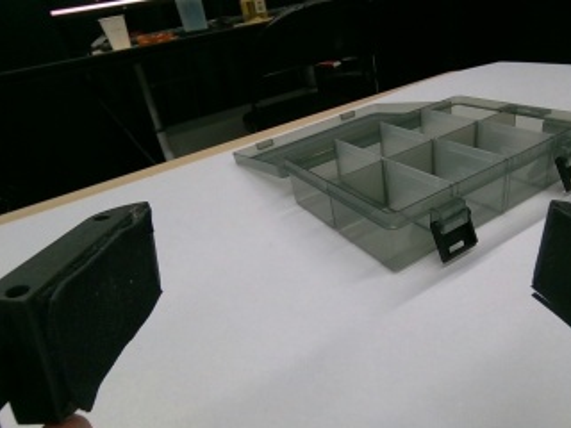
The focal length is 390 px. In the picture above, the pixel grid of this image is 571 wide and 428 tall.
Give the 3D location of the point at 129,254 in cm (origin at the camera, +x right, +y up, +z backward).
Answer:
(-3.2, -0.8, -8.3)

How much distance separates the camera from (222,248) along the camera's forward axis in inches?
11.35

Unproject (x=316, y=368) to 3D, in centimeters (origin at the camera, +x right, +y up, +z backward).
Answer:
(1.5, -7.2, -18.0)

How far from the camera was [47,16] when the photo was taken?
1.310m

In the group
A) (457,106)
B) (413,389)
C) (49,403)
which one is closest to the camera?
(49,403)

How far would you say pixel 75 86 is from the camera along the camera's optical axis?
147.6 centimetres

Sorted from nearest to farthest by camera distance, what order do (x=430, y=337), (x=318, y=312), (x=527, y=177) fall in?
(x=430, y=337) < (x=318, y=312) < (x=527, y=177)

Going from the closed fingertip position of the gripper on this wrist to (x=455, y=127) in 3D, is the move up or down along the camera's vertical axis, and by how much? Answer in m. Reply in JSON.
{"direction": "up", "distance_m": 0.076}

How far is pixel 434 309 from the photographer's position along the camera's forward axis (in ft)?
0.638

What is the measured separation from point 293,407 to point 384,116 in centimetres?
38.3

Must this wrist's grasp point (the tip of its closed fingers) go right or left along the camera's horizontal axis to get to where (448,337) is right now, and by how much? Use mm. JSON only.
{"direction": "right", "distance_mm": 58}

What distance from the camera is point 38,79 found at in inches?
45.46

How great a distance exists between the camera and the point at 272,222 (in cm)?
30.8

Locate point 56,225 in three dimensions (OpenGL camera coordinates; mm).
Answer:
(-215, -11, -383)

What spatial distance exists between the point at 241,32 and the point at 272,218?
3.549 ft

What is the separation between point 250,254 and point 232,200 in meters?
0.095

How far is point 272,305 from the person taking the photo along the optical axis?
0.224 m

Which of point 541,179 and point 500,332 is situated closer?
point 500,332

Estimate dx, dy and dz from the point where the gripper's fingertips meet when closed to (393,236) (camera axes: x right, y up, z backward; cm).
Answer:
(4.2, -1.1, -10.6)

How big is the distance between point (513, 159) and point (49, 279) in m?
0.250

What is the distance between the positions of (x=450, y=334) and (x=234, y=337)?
0.360 ft

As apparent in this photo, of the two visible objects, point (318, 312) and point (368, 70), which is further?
point (368, 70)

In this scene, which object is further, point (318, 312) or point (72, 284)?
point (318, 312)

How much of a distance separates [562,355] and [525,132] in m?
0.171

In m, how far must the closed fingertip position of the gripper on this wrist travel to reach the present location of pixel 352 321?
0.106

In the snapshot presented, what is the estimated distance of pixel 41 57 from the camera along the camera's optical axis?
1.343 meters

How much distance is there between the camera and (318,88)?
1507mm
